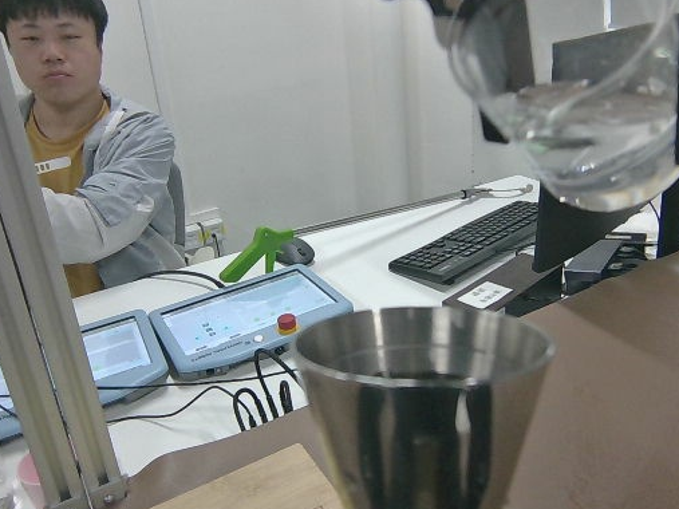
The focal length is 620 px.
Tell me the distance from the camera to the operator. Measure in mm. 1276
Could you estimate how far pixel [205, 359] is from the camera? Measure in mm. 943
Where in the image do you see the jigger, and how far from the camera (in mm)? [421, 430], 97 millimeters
